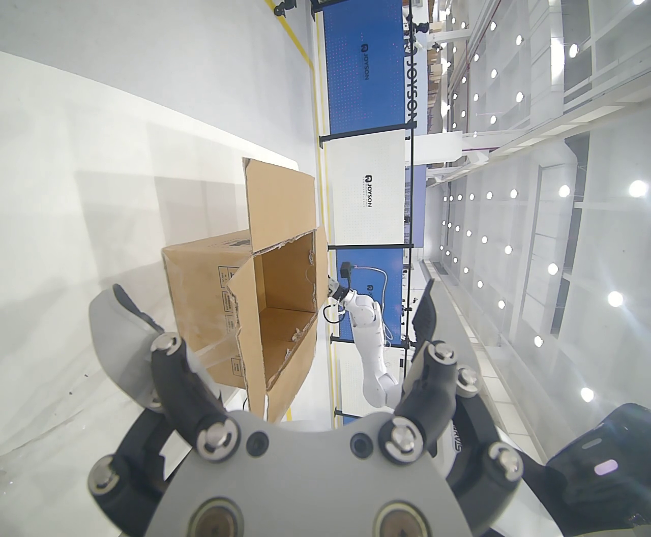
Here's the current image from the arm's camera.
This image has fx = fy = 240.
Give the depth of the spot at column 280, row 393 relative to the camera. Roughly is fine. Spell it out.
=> forty-four centimetres
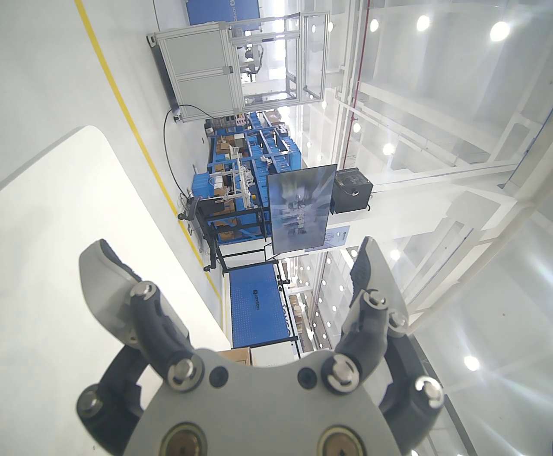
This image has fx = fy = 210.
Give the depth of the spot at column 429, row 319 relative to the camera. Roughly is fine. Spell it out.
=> four hundred seventy-three centimetres
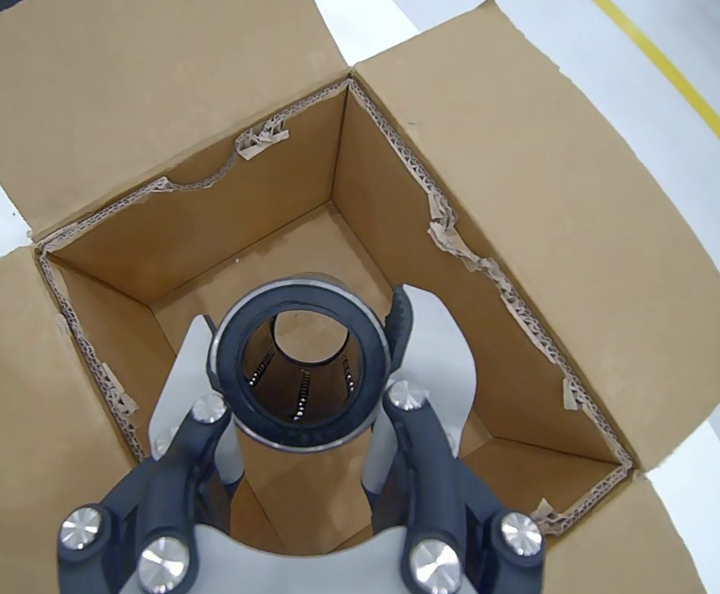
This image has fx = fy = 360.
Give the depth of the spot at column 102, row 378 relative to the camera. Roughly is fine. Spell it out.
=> eighteen centimetres
